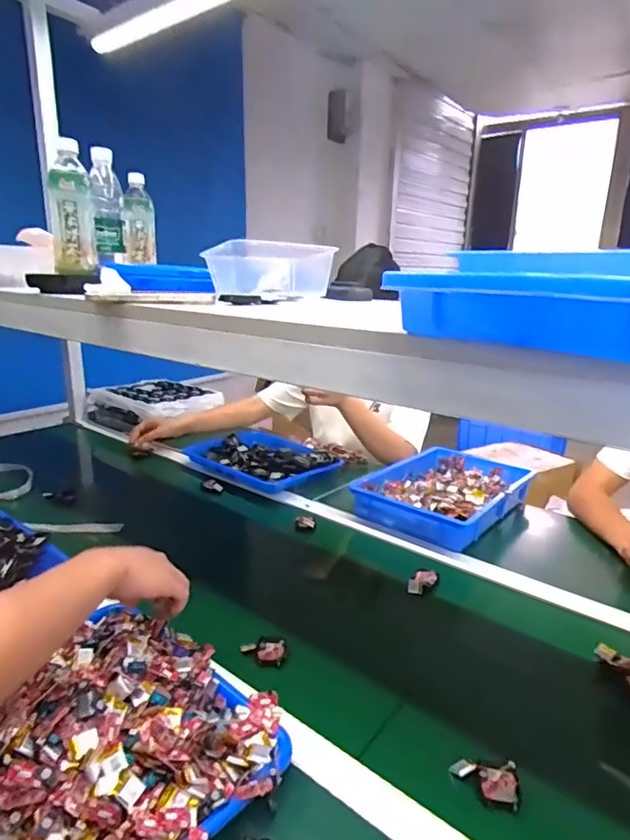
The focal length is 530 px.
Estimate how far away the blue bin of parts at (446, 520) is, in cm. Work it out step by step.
Opposite edges: (354, 481), (502, 519)
Actual size ≈ 31.7 cm
Size in pixels = √((502 - 354)² + (519 - 481)²) = 153 px
Distance from the camera = focal length × actual size / size in pixels = 530 × 31.7 / 153 = 109.8 cm
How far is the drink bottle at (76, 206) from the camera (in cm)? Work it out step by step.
Opposite edges: (63, 136), (78, 275)
Actual size ≈ 21.5 cm
Size in pixels = √((78 - 63)² + (275 - 136)²) = 140 px
Distance from the camera = focal length × actual size / size in pixels = 530 × 21.5 / 140 = 81.4 cm
